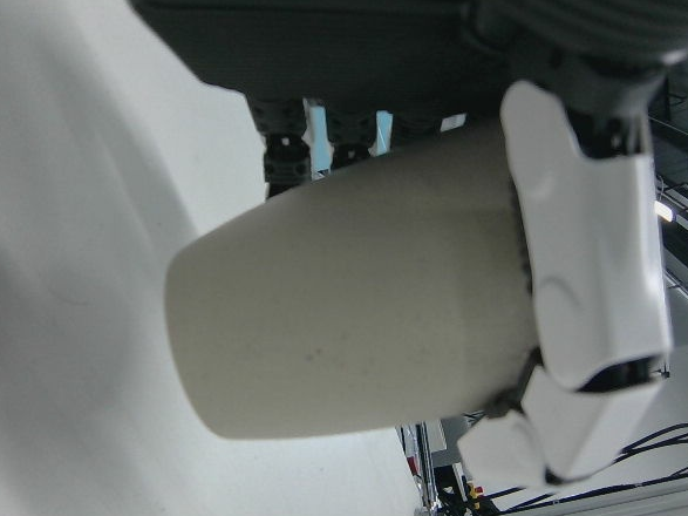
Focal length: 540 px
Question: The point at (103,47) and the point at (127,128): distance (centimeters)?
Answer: Roughly 3.5 cm.

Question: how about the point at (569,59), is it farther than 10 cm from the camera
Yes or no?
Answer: No.

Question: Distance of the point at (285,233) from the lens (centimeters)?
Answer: Roughly 11.1 cm.

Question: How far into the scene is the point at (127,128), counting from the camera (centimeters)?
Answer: Roughly 22.3 cm.

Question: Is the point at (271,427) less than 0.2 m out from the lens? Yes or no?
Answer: Yes.

